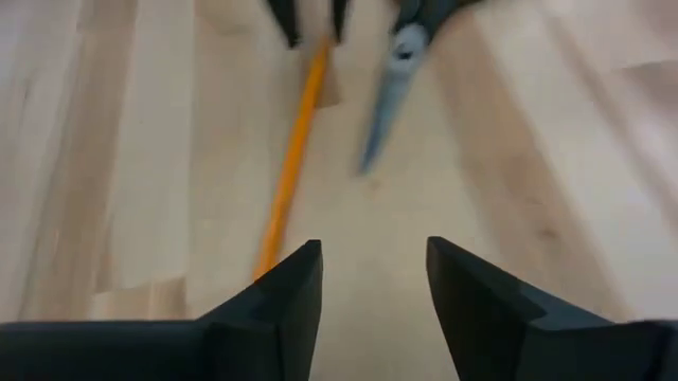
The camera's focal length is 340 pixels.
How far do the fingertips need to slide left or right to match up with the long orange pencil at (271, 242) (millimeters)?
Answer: Left 40 millimeters
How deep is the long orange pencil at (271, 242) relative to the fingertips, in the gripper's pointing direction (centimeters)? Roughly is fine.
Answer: 3 centimeters
